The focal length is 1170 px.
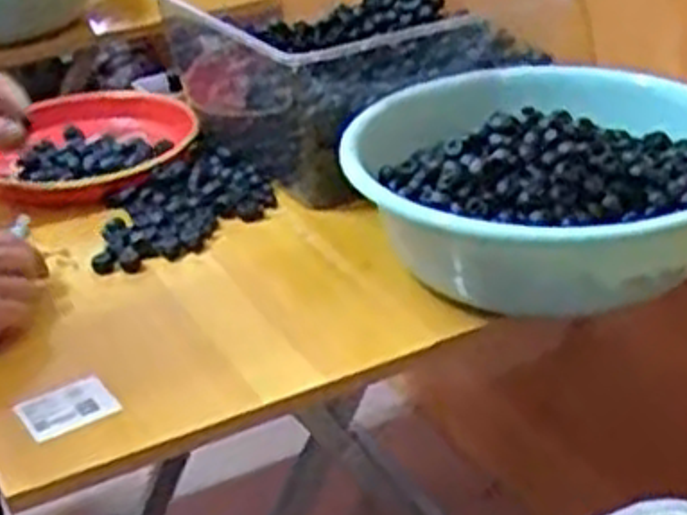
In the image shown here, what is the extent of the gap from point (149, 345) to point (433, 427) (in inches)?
33.99

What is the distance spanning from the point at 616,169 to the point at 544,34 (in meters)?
0.27

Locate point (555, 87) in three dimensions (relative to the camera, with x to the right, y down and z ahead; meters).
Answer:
(0.175, -0.141, 0.969)

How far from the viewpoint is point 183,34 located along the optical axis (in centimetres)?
121.0

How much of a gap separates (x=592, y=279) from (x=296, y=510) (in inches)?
17.20

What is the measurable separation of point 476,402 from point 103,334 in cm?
85.6

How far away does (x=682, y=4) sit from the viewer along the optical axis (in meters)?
0.97

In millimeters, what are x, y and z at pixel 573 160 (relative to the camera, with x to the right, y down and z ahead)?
(167, -71, 852)

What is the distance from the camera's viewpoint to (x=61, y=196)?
104.1cm

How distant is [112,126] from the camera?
1.20 meters

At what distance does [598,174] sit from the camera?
0.85m

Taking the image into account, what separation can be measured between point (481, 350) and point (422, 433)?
16.4 cm

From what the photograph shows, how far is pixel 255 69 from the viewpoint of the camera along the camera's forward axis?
1125 mm

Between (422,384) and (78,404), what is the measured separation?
893mm

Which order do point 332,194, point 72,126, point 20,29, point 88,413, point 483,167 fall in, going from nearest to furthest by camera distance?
point 88,413 < point 483,167 < point 332,194 < point 72,126 < point 20,29

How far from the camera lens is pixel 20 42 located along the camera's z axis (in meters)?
1.60

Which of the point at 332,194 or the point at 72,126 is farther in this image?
the point at 72,126

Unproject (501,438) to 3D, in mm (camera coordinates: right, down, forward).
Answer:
(224, 257, 1653)

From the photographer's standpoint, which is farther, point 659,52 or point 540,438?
point 540,438

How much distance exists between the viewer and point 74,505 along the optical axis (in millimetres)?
1281

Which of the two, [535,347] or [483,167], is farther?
[535,347]

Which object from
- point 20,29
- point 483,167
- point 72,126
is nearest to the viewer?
point 483,167

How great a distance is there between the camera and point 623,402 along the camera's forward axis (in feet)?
5.33
